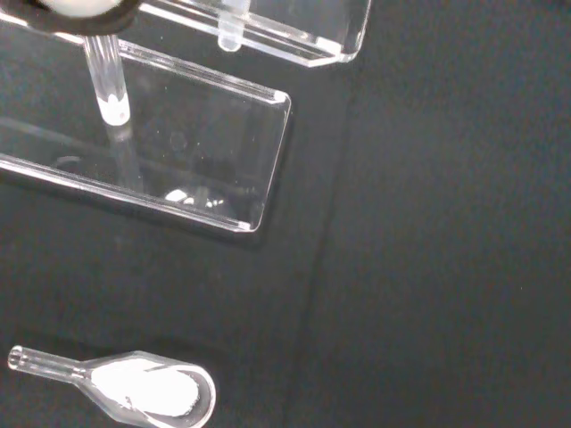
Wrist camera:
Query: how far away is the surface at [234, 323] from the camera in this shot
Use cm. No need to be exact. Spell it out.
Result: Thirty-two centimetres
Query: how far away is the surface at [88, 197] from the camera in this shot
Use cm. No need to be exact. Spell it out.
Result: Thirty-two centimetres
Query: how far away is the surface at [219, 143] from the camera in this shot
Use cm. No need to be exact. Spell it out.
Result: Thirty-four centimetres
